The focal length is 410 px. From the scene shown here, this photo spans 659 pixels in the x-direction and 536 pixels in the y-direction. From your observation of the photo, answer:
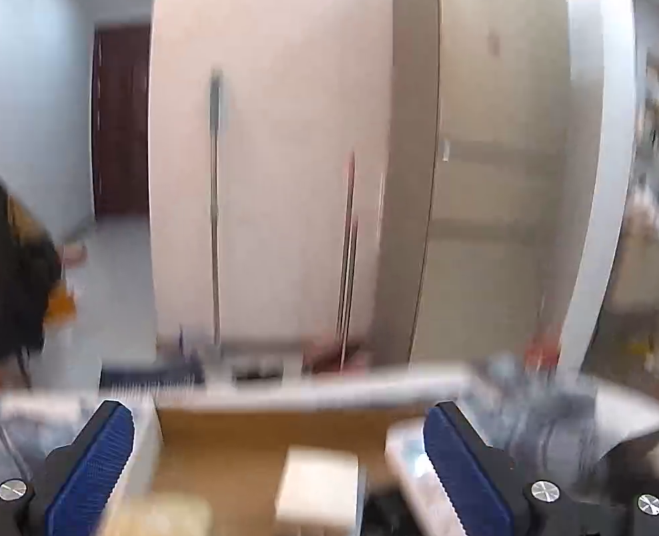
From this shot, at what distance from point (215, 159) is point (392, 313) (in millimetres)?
894

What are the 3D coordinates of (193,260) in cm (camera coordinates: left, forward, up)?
(54.3, 158.3, 3.3)

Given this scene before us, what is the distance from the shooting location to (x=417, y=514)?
0.20 meters

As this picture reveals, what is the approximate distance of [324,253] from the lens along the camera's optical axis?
1674 mm

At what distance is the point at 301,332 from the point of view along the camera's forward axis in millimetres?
1773

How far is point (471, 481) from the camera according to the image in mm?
79

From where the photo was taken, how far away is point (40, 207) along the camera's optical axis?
8.543 ft

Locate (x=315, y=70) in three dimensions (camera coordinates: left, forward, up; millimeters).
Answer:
(37, 1453, 762)

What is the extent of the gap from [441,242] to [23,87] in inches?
114.95

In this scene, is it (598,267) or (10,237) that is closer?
(10,237)

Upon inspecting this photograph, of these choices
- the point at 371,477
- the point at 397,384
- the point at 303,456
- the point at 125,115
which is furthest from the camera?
the point at 125,115

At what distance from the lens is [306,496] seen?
0.655 ft

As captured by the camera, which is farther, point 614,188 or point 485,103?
point 614,188

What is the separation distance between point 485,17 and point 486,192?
1.845 feet

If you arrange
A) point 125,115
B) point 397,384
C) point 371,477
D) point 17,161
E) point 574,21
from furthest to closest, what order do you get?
point 125,115
point 17,161
point 574,21
point 397,384
point 371,477

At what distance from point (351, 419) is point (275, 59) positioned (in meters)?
1.46

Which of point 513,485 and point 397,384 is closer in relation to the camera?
point 513,485

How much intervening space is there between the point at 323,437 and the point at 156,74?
150.4 cm

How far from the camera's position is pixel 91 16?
310.7 centimetres

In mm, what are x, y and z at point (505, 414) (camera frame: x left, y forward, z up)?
(-161, 326, -126)

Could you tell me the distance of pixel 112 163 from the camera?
3702 millimetres

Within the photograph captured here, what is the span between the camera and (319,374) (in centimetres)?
158.7

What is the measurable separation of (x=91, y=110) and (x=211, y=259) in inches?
124.53
